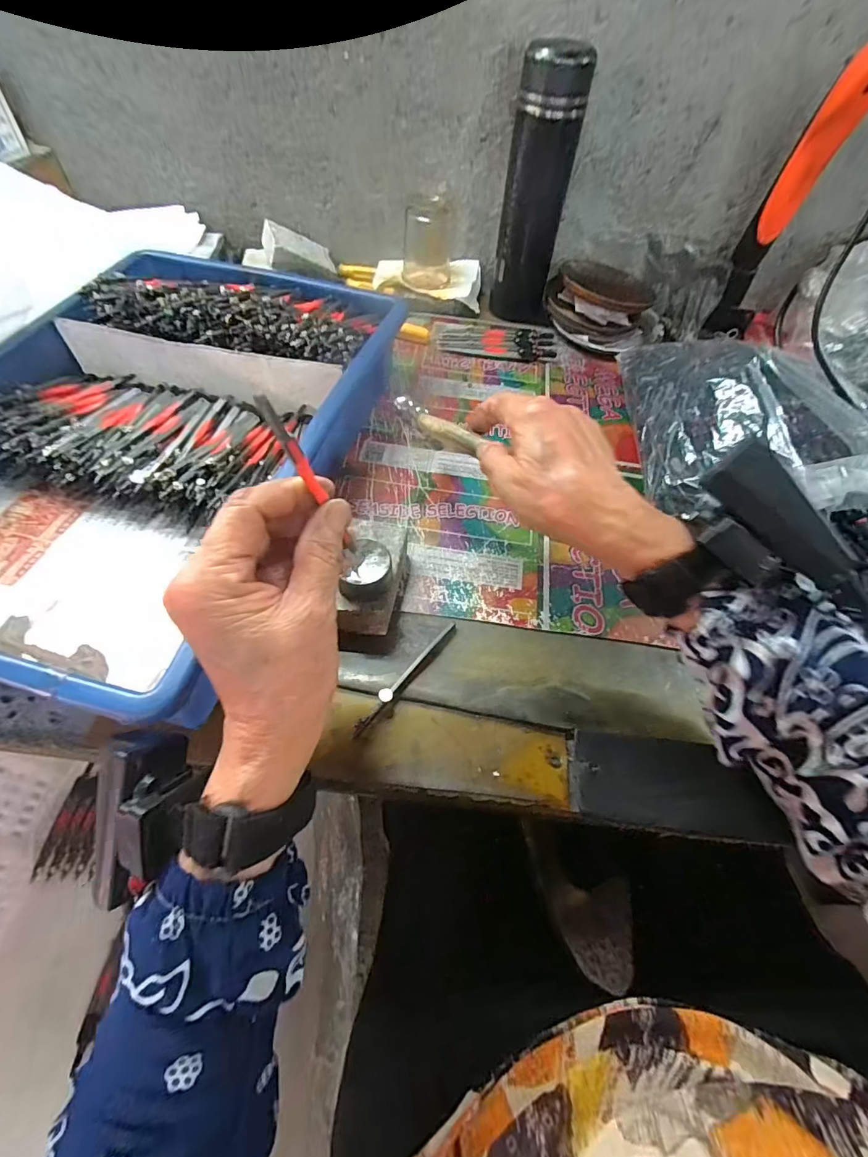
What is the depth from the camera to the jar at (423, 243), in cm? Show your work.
Edges: (426, 194), (426, 293)
Real size parallel to the image plane: about 12.0 cm
Size in the image = 293 - 194 = 99 px
Focal length: about 470 px
Depth = focal length * real size / size in the image = 470 * 12.0 / 99 = 57.0 cm
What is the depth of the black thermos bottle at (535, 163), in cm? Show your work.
Edges: (564, 37), (505, 320)
Real size parallel to the image plane: about 31.6 cm
Size in the image = sqrt((564 - 505)^2 + (320 - 37)^2) = 289 px
Depth = focal length * real size / size in the image = 470 * 31.6 / 289 = 51.4 cm
